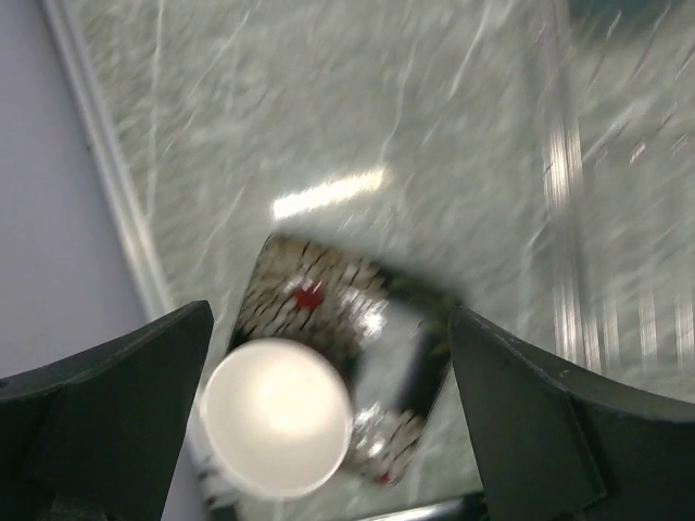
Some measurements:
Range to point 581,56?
I'd say 362 millimetres.
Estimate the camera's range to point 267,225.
Somewhere near 401 millimetres.
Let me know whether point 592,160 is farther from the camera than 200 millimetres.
Yes.
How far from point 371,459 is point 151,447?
Roughly 327 millimetres in a straight line.
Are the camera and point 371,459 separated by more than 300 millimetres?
Yes.
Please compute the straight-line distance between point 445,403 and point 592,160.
Roughly 257 millimetres in a straight line.
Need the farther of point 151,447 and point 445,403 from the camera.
Point 445,403 is the farther one.
